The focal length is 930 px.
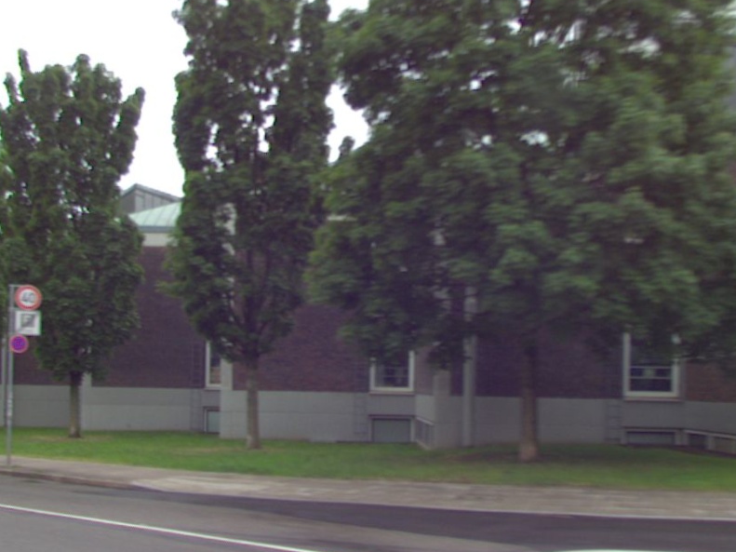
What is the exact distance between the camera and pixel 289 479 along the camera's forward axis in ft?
61.8

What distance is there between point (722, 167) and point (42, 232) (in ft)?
81.5

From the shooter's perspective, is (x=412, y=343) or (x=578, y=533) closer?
(x=578, y=533)

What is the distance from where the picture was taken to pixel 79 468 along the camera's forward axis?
22.2 m

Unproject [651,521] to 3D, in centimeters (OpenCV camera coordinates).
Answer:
(400, 338, 1299)

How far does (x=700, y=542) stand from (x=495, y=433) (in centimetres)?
1571

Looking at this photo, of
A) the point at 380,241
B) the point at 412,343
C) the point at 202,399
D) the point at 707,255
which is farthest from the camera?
the point at 202,399

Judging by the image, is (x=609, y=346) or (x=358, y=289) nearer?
(x=358, y=289)

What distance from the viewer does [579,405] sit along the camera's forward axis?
2656 centimetres

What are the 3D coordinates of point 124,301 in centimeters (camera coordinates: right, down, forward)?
(-914, 91, 3453)

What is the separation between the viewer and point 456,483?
17477 mm

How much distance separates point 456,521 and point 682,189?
24.8ft

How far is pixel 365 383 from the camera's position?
3346 centimetres

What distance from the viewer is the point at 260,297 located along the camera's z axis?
1088 inches

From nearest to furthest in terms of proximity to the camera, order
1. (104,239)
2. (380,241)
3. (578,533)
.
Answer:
(578,533) → (380,241) → (104,239)

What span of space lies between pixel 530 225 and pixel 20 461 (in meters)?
16.6

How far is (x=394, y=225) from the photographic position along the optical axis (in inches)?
760

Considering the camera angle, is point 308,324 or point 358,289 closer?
point 358,289

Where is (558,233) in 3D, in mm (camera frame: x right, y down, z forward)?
(3462, -727, 17295)

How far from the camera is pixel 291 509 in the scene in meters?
14.4

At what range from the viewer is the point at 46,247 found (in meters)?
34.0

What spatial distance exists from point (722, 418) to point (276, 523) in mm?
15633

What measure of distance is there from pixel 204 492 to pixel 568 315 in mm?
7702
